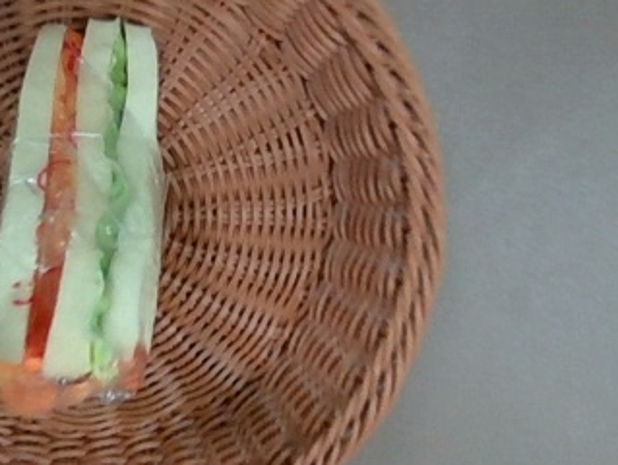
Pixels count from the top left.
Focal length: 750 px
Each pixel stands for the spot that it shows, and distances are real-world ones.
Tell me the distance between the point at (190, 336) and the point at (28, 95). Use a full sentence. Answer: The real-world distance between the point at (190, 336) and the point at (28, 95) is approximately 0.127 meters.
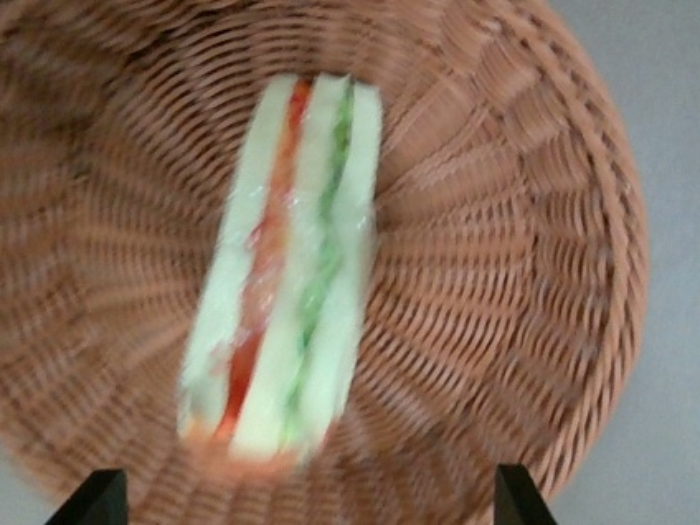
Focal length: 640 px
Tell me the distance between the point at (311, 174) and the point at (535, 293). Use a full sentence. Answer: The real-world distance between the point at (311, 174) and the point at (535, 293) is approximately 0.116 meters.
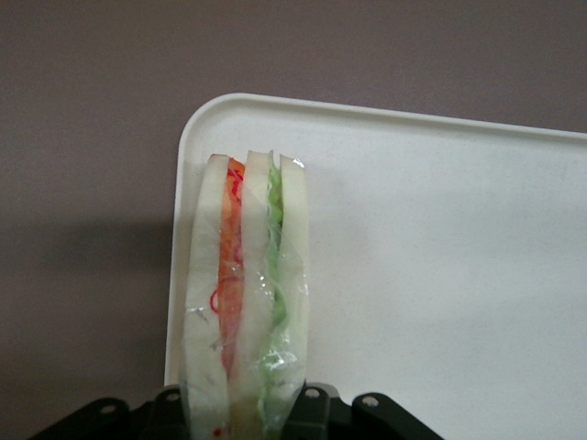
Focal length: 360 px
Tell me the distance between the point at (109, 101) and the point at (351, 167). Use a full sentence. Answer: The real-world distance between the point at (109, 101) and the point at (351, 167) is approximately 0.149 meters.
